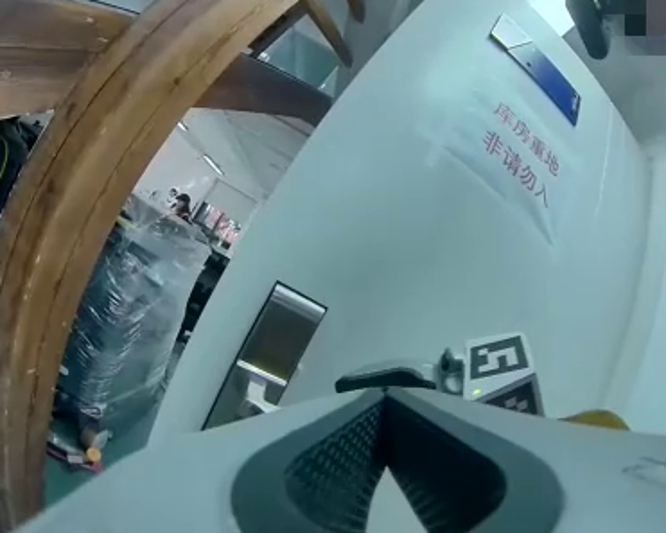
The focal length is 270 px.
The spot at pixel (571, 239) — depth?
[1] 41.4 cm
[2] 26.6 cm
[1]
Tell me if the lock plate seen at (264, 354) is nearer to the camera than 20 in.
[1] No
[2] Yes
[2]
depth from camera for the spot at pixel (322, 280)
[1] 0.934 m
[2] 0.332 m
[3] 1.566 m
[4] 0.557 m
[2]
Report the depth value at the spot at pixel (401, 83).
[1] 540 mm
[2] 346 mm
[2]
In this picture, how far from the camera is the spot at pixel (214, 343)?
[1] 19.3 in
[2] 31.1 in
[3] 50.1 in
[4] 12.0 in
[4]
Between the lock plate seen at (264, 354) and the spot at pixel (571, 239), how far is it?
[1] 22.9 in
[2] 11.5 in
[1]
